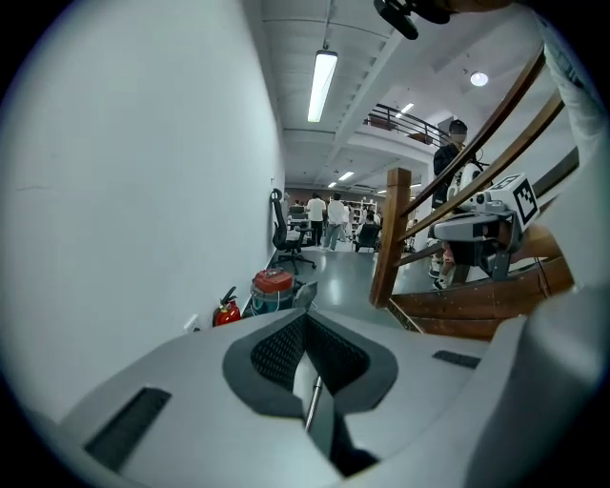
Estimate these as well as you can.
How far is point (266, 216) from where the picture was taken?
about 179 centimeters
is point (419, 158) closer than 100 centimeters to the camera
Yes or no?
no
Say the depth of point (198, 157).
about 44 centimeters
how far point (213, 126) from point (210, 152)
about 13 centimeters
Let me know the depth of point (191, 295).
about 45 centimeters
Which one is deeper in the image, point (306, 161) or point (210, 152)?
point (306, 161)
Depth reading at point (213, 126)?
about 48 centimeters
